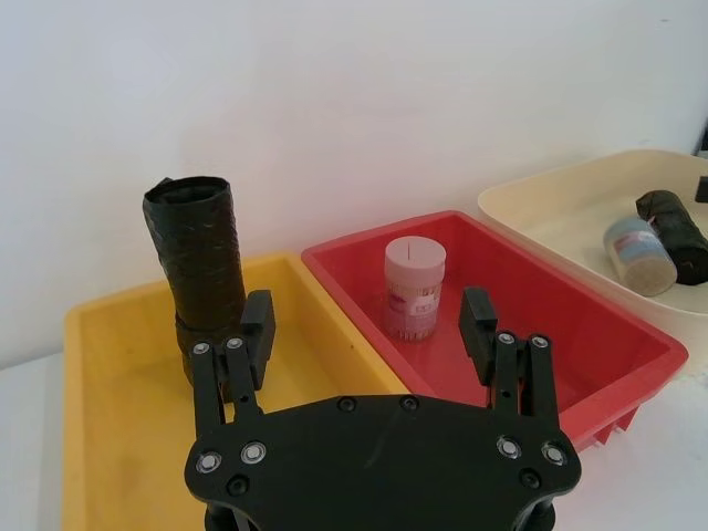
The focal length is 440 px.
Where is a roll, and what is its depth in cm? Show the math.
Position in the image: (200, 260)
Opposite edges: (169, 282), (240, 264)
Size in pixels = √((240 − 169)² + (282 − 264)²) = 73 px
True size ≈ 4.4 cm
Depth = focal length × true size ÷ size in pixels = 440 × 4.4 ÷ 73 = 26.5 cm
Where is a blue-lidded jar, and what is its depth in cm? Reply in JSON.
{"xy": [638, 252], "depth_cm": 47.2}
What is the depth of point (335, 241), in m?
0.412
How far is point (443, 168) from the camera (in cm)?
49.0
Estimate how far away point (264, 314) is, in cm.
16.5
